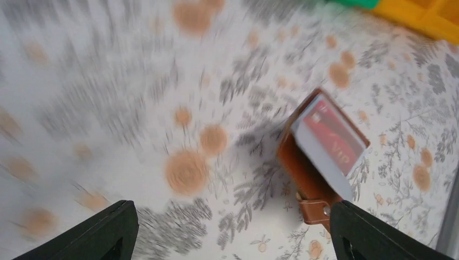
L/R offset from the jaws to the brown cover at (316, 195):
78 mm to the right
end effector approach offset of the brown cover at (316, 195):
103 mm
